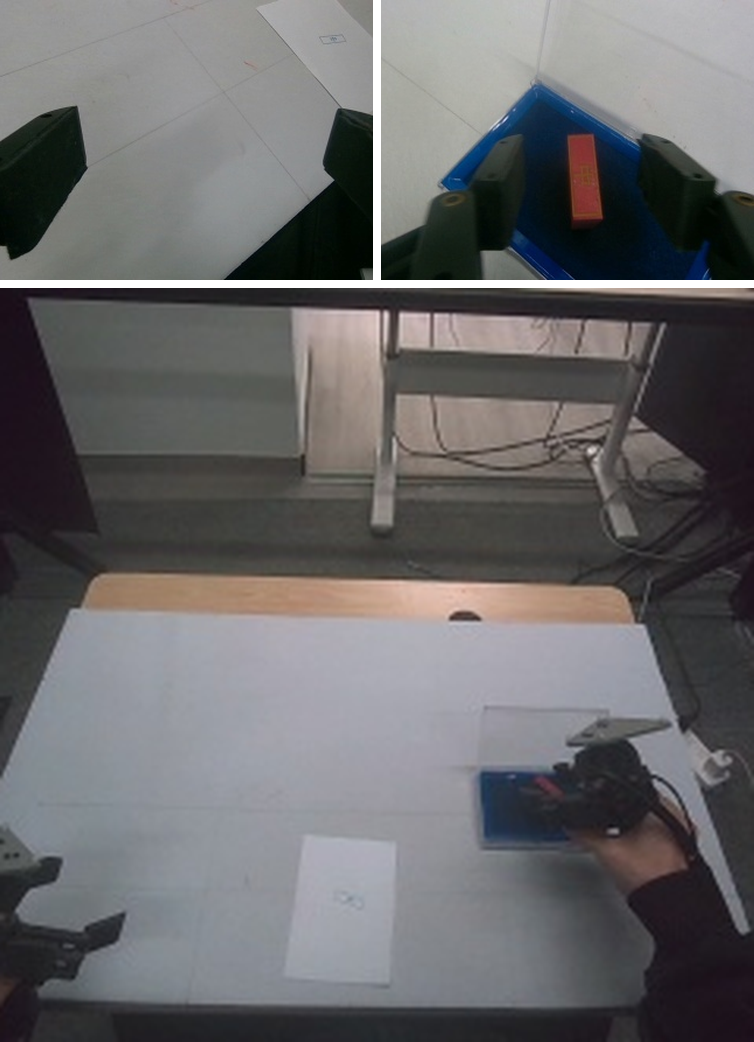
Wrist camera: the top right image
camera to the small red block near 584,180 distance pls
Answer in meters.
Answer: 0.099 meters
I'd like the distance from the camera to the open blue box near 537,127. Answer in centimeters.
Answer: 15.0 centimeters
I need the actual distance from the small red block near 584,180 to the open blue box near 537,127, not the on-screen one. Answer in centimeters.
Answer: 6.1 centimeters
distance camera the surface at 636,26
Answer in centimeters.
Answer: 20.3 centimeters
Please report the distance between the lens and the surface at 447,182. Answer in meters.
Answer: 0.135 meters
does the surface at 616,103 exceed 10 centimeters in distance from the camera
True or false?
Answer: true
